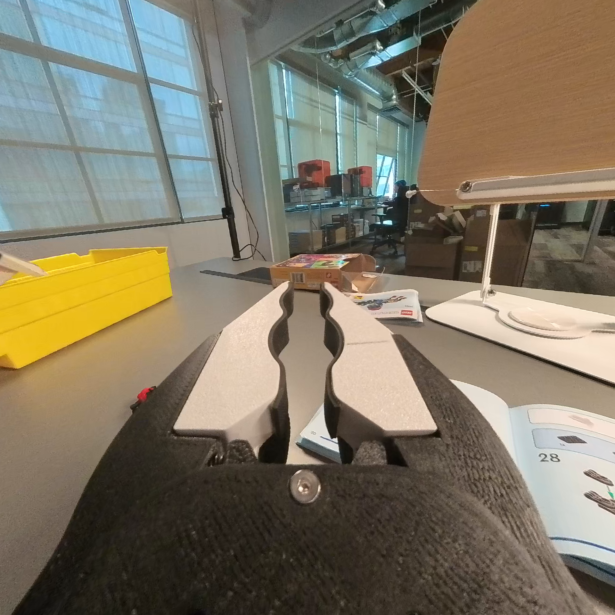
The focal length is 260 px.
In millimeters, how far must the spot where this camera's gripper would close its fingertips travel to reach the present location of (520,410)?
190

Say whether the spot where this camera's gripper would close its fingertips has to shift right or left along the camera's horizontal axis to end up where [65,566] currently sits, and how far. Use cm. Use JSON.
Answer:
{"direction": "left", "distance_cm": 4.1}

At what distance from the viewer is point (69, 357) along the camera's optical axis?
340mm

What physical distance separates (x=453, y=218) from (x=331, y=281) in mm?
2528

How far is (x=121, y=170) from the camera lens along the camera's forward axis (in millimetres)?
2537

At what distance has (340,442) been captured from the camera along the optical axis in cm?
17.6

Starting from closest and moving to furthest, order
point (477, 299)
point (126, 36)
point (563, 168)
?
point (563, 168)
point (477, 299)
point (126, 36)

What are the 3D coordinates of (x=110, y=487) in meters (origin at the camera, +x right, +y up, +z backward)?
(-0.041, -0.037, -0.054)

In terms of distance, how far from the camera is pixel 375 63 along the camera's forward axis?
3.77 m

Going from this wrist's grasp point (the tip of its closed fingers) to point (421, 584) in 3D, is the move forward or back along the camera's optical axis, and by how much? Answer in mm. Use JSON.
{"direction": "back", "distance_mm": 114}

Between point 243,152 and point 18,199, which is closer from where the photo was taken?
point 18,199

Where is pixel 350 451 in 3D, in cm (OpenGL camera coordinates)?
(2.8, -9.4, -16.8)

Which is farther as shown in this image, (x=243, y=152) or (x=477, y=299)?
(x=243, y=152)

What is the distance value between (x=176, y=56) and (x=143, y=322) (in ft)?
12.40

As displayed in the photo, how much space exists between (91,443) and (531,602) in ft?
0.90

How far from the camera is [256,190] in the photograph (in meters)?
3.43

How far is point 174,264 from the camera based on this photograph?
9.753 ft

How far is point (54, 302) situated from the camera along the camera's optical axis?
0.34 m

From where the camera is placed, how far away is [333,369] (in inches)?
3.19

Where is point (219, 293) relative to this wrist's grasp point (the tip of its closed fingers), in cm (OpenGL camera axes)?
(-18.5, 1.5, -39.2)

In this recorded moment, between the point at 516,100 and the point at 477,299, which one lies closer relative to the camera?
the point at 516,100

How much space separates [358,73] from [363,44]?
755 millimetres

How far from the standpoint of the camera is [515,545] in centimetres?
4.4

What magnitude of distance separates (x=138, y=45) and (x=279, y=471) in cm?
391.6

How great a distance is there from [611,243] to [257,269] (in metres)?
5.24

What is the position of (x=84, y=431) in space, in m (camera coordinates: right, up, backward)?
(-0.189, -0.105, -0.219)

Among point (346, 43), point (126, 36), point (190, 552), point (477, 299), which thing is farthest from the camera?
point (346, 43)
